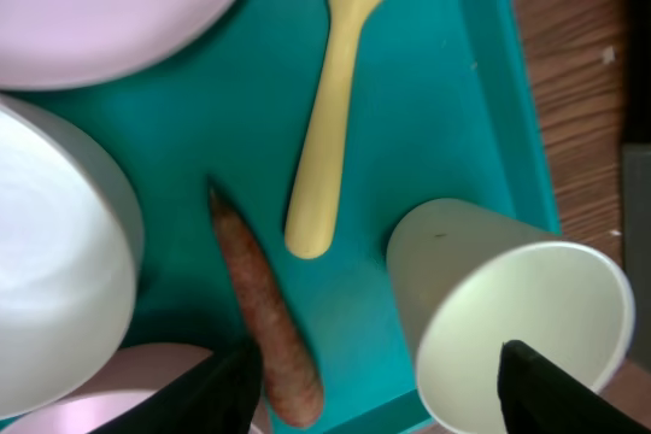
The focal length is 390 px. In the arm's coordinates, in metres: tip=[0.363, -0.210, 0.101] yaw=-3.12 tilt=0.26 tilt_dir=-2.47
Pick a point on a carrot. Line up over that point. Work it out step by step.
Carrot: pixel (291, 377)
Spot straight below the gripper: (337, 228)
Gap right in the picture ~ -0.025 m
Gap up in the picture ~ -0.066 m
Picture right, in the arm's axes = (cos(yaw), sin(yaw)) = (cos(-3.12), sin(-3.12)) = (-1.000, -0.022)
Picture up, in the arm's axes = (-sin(yaw), cos(yaw)) = (0.022, -1.000)
Move = gap right * picture right + gap up * picture up = -0.025 * (-1.000, -0.022) + (-0.066) * (0.022, -1.000) = (0.024, 0.067) m
New position = tip + move = (0.363, -0.210) + (0.024, 0.067) = (0.387, -0.143) m
Length of the move = sqrt(0.024**2 + 0.067**2) = 0.071 m
Lined up to begin with (within 0.02 m)? 0.071 >= 0.02, so no
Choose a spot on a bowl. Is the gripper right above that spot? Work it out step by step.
Bowl: pixel (69, 222)
Spot straight below the gripper: (337, 228)
Gap right in the picture ~ -0.108 m
Gap up in the picture ~ 0.012 m
Picture right, in the arm's axes = (cos(yaw), sin(yaw)) = (cos(-3.12), sin(-3.12)) = (-1.000, -0.022)
Picture up, in the arm's axes = (-sin(yaw), cos(yaw)) = (0.022, -1.000)
Move = gap right * picture right + gap up * picture up = -0.108 * (-1.000, -0.022) + 0.012 * (0.022, -1.000) = (0.108, -0.010) m
New position = tip + move = (0.363, -0.210) + (0.108, -0.010) = (0.471, -0.220) m
Length of the move = sqrt(0.108**2 + (-0.010)**2) = 0.108 m
Lined up (within 0.02 m)? 0.108 >= 0.02, so no
